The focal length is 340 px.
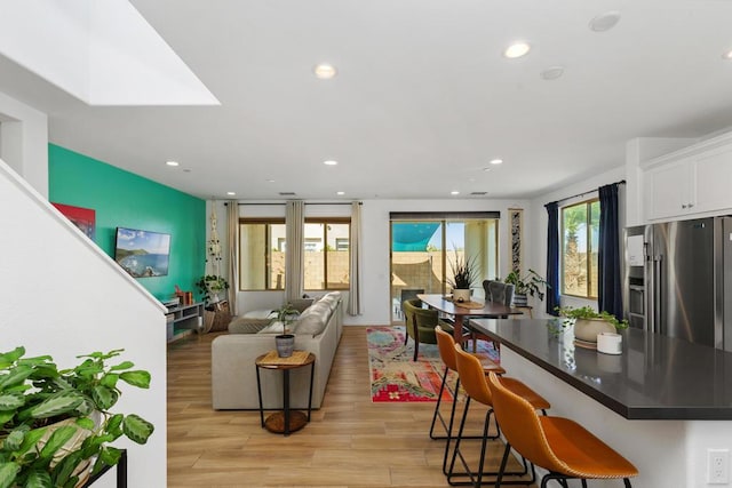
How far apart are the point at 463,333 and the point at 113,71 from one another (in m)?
4.89

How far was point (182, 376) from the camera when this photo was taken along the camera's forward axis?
4.02 m

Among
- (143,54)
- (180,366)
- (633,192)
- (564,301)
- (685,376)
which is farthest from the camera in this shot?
(564,301)

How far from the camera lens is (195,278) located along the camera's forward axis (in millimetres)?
6566

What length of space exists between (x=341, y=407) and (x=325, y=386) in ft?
1.39

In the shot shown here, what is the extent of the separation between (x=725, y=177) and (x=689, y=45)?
1432 mm

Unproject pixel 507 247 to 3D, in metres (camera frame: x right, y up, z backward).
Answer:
(2.92, -0.07, -7.05)

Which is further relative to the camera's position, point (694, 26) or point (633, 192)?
point (633, 192)

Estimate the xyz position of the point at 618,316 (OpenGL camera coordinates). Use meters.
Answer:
(3.21, -0.92, -4.34)

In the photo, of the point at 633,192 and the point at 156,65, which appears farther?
the point at 633,192

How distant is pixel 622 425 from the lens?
1.52 meters

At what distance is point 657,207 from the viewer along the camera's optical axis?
3350mm

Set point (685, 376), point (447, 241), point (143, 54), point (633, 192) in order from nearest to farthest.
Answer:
point (685, 376) < point (143, 54) < point (633, 192) < point (447, 241)

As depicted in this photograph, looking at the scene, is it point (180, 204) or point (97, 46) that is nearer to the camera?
point (97, 46)

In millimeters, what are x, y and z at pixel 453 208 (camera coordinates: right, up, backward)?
(1810, 733, -7047)

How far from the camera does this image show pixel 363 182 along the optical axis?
17.9 ft

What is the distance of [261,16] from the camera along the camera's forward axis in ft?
5.46

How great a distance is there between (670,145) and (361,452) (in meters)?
4.13

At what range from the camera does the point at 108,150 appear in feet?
12.5

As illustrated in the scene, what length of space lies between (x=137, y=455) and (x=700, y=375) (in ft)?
7.83

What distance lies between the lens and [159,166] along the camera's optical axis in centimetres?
446

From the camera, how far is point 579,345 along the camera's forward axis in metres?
1.85

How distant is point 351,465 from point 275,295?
199 inches
